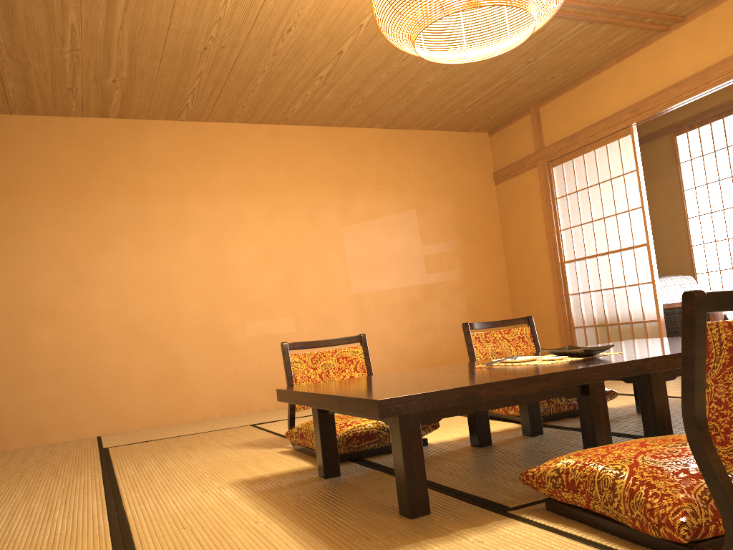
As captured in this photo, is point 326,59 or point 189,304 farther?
point 189,304

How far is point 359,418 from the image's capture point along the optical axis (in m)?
2.90

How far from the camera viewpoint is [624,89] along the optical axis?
497 cm

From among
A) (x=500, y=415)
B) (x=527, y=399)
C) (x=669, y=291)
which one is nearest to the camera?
(x=527, y=399)

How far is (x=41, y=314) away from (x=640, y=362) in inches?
169

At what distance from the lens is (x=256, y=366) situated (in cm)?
537

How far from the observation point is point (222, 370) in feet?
17.2

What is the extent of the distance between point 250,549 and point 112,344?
3667mm

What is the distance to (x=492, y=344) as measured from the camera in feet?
12.5

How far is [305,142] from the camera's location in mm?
5782

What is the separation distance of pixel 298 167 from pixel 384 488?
4012mm

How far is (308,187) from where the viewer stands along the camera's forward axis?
5741 millimetres

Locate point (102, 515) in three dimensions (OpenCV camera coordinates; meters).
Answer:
(-0.94, 0.81, 2.25)

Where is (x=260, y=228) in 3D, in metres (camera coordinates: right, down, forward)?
(-0.92, -0.51, 5.52)

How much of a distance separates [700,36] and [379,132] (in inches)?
110

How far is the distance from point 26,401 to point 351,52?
344cm

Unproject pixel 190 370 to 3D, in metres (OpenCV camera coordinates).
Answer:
(-1.43, 0.67, 5.15)

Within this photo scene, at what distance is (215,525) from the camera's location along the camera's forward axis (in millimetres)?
1961

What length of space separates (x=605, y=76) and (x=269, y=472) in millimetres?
4206

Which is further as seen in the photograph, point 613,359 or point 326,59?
point 326,59

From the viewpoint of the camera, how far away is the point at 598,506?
1503 mm

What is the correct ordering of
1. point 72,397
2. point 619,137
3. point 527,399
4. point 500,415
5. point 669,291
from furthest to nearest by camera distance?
point 669,291, point 619,137, point 72,397, point 500,415, point 527,399

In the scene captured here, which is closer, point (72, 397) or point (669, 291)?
point (72, 397)
